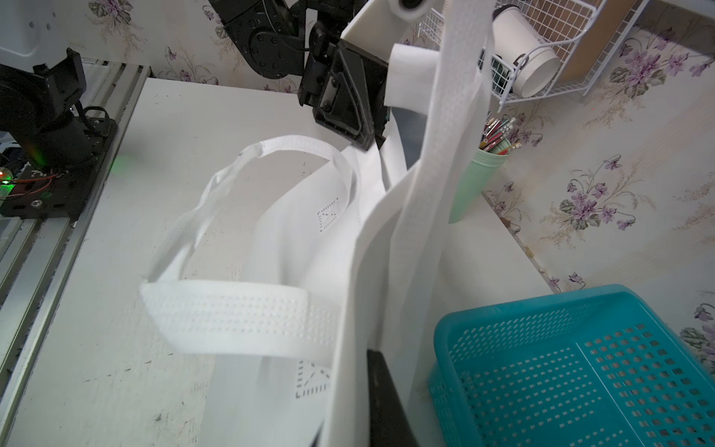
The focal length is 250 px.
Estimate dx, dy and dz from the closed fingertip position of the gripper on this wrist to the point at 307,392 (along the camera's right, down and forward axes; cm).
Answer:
(-2.4, 2.0, 1.6)

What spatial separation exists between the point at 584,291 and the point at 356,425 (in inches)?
15.94

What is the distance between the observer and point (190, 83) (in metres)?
0.569

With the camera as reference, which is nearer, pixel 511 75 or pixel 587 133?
pixel 511 75

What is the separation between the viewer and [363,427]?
0.204ft

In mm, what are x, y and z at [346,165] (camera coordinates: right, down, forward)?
(-11, -44, 210)

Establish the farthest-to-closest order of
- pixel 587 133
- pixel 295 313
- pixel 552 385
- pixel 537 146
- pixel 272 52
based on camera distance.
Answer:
pixel 537 146 → pixel 587 133 → pixel 552 385 → pixel 272 52 → pixel 295 313

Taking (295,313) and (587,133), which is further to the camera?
(587,133)

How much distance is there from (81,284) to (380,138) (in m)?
0.367

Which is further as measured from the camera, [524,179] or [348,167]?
[524,179]

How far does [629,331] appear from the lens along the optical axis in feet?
1.163

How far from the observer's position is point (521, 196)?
1.836ft

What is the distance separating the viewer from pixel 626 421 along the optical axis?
0.346 metres

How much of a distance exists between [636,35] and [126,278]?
0.792 m

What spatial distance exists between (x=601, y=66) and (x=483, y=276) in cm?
36.8

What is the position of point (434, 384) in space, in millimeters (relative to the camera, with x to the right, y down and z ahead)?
(85, 174, 287)

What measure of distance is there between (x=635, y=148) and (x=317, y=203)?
0.515 metres

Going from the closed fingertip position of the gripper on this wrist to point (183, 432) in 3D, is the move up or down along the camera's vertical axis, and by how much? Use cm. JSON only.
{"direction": "down", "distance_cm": 13.3}

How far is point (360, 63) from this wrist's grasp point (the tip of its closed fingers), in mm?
197

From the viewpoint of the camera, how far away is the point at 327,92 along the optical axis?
21.9 centimetres

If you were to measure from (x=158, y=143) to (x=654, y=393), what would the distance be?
824mm

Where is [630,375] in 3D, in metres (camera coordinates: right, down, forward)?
(0.379, 0.200, 0.350)

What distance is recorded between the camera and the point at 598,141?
0.437 meters

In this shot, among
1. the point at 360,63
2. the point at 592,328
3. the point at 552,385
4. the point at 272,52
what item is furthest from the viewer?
the point at 592,328

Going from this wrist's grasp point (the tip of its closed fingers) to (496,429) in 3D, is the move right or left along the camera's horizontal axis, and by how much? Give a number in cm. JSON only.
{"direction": "right", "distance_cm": 16.2}

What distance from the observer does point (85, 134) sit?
0.361 meters

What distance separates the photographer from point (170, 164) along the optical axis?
417 mm
